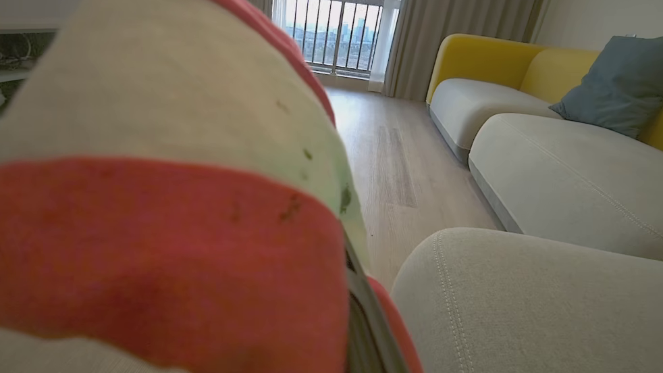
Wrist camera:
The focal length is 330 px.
- what is distance of the spot at (555, 275) to the camera
Answer in a sentence.
- That's 0.42 m.
- How far is the spot at (430, 51) from where the picture was taken? Answer in a sentence.
- It's about 3.20 m away.
- How far do you reckon the spot at (430, 51) is from the spot at (630, 55)? Tell me briefly.
- Around 2.03 m, point to point.
- So how far away from us is the spot at (638, 118) in this picture? Answer in a sentence.
- I'd say 1.26 m.
- Which object has the greater depth, the spot at (566, 15) or the spot at (519, 107)? Tell me briefly.
- The spot at (566, 15), by depth.
- What's the range from the camera to the spot at (630, 55)? Tell me briefly.
- About 1.33 m.
- What distance separates the spot at (405, 174) from the camera? Tell me briefly.
- 1.55 m.
